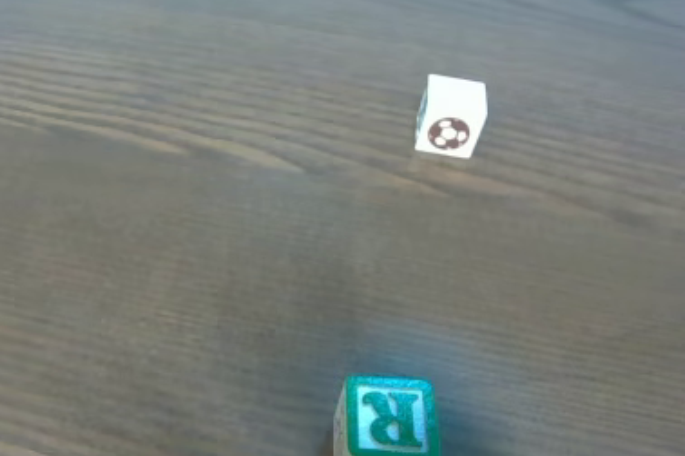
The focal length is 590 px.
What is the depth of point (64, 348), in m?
0.24
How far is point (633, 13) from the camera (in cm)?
43.3
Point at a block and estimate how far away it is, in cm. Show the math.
Location: (453, 105)
Edges: (445, 153), (458, 80)
Size in the image = sqrt((458 - 445)^2 + (153 - 80)^2) = 74 px
Physical size: about 3.8 cm
Distance = focal length * physical size / size in the image = 590 * 3.8 / 74 = 30.3 cm
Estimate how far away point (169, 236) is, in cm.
27.5
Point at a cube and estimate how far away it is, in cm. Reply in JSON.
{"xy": [386, 427], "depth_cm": 19.1}
